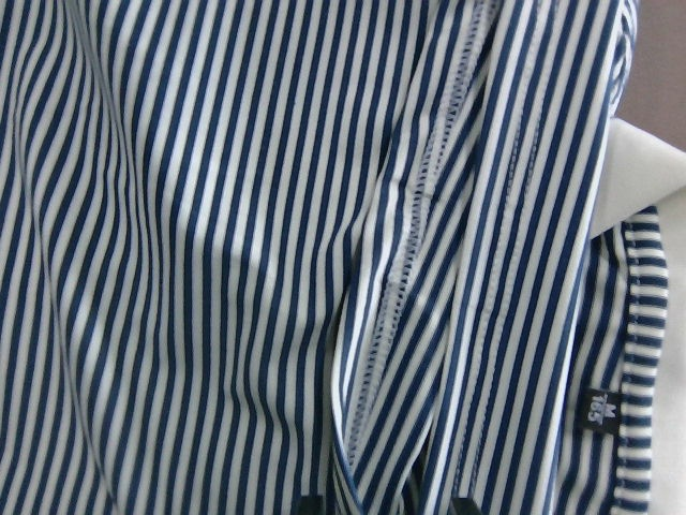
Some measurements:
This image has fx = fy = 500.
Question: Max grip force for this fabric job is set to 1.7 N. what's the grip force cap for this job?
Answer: 1.7 N max

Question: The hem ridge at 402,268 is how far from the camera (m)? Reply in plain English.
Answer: From where the picture was taken, the hem ridge at 402,268 is about 0.166 m away.

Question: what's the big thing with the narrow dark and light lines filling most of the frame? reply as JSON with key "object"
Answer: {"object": "striped fabric, likely a garment"}

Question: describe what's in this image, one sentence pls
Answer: A close-up of navy and white striped fabric with folds and stitched seams, with a plain white item partly visible at the right over a brownish surface.

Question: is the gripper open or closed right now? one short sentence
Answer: The gripper looks open, with its two dark tips apart at the bottom edge.

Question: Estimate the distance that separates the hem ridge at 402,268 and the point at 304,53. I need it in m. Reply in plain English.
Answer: Straight-line distance, the hem ridge at 402,268 to the point at 304,53: 0.087 m.

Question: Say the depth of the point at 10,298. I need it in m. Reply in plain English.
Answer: From where the picture was taken, the point at 10,298 is about 0.175 m away.

